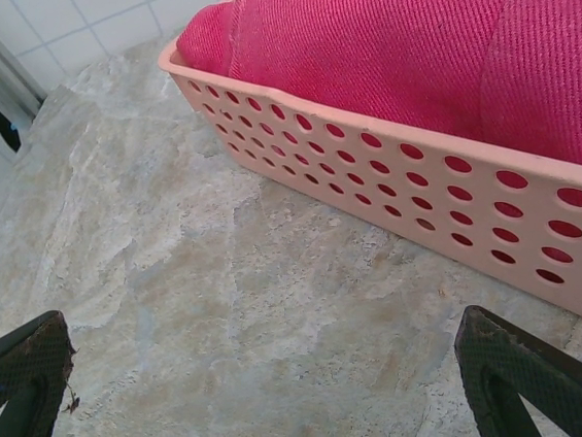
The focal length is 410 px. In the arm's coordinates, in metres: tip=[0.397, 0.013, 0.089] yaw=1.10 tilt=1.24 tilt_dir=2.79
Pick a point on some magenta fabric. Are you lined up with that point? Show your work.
Magenta fabric: at (391, 35)
Spot straight below the gripper: (334, 419)
Error right in the picture ≈ 0.050 m
Error up in the picture ≈ 0.083 m
Picture right, in the arm's axes = (cos(yaw), sin(yaw)) = (cos(1.10), sin(1.10)) = (0.454, 0.891)
Picture up, in the arm's axes = (-sin(yaw), cos(yaw)) = (-0.891, 0.454)
Move = error right * picture right + error up * picture up = 0.050 * (0.454, 0.891) + 0.083 * (-0.891, 0.454) = (-0.051, 0.082) m
New position = tip + move = (0.397, 0.013) + (-0.051, 0.082) = (0.346, 0.095) m
Distance to move = sqrt((-0.051)^2 + 0.082^2) = 0.097 m
Lined up (within 0.02 m)? 0.097 >= 0.02, so no
